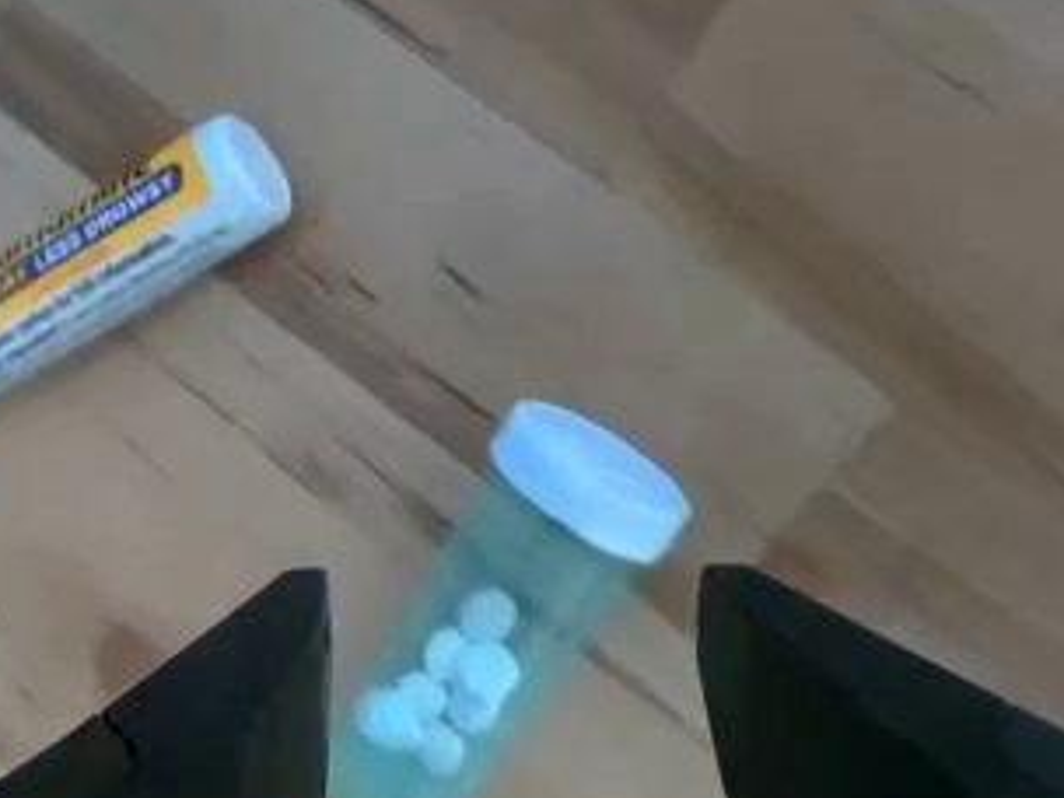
Once the image is turned upside down by a half-turn rotation, is the white bottle located at (166,222) on the left or right of the white cap located at (568,463)? Format: JSON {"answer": "right"}
To keep a tool well away from the white cap located at (568,463), on which side of the white bottle located at (166,222) should it wait, right or left in the image? Format: JSON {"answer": "left"}
